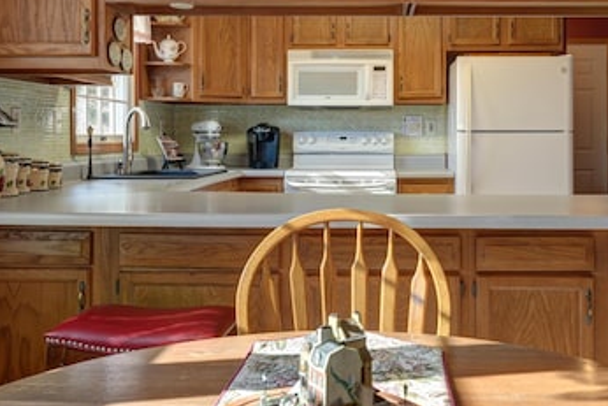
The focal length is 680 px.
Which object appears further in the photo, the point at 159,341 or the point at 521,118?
the point at 521,118

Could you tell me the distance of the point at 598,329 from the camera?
2.21 m

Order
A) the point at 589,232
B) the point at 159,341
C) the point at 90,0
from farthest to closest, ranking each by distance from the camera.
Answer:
the point at 90,0, the point at 589,232, the point at 159,341

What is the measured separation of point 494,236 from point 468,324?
301 millimetres

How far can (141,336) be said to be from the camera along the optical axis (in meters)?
1.78

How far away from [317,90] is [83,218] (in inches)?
108

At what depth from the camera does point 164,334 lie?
1.77 m

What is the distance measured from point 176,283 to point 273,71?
108 inches

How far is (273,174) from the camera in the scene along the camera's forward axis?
15.5 ft

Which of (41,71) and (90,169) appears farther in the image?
(90,169)

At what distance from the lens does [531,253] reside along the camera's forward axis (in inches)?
86.5

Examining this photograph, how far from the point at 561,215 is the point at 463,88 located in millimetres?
2446

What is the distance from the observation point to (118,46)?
9.00 feet

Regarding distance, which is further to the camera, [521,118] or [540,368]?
[521,118]

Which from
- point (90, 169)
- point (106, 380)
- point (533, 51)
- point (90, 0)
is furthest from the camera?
point (533, 51)

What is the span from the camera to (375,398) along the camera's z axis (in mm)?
807

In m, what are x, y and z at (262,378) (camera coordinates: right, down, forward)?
(-0.06, 0.26, 1.05)

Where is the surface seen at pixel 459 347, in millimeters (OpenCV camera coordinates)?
(274, 252, 1206)

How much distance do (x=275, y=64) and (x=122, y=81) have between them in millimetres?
1037

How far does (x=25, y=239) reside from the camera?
94.7 inches

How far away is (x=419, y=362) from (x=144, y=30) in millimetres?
3902

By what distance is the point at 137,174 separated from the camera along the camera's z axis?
3.89 metres

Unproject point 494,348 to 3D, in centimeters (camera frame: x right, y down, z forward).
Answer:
(33, 25, 119)
